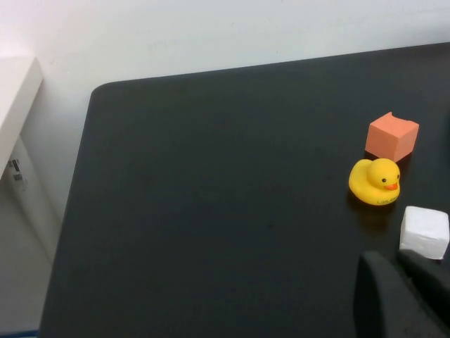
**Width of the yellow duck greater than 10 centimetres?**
no

